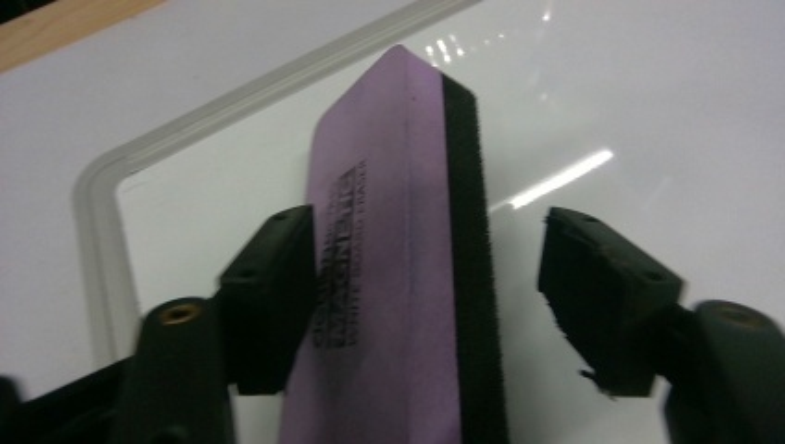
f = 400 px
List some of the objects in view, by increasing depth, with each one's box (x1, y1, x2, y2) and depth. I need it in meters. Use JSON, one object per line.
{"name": "purple whiteboard eraser", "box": [280, 46, 470, 444], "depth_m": 0.085}
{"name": "clear plastic tray", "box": [96, 0, 785, 444], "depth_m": 0.144}

